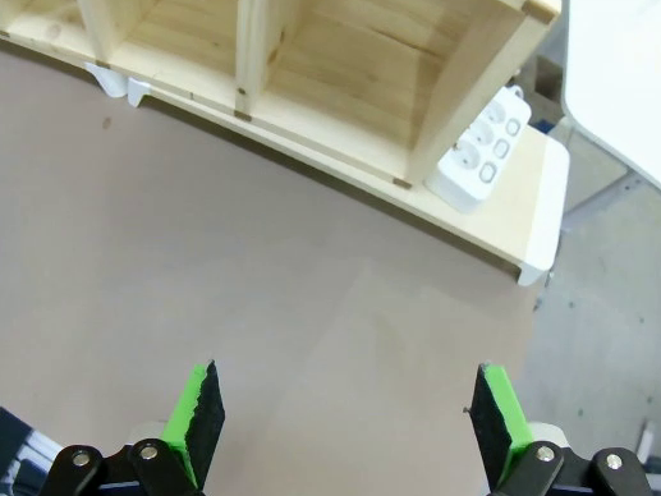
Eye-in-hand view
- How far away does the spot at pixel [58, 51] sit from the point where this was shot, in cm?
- 47.3 cm.
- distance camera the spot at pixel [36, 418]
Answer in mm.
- About 405 mm from the camera.
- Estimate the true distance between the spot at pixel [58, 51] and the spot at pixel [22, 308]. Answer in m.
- My estimate is 0.316 m.
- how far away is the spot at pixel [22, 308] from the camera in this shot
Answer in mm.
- It's about 436 mm away.
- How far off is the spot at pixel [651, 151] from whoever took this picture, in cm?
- It's about 72.8 cm away.
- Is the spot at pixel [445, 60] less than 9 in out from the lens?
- no
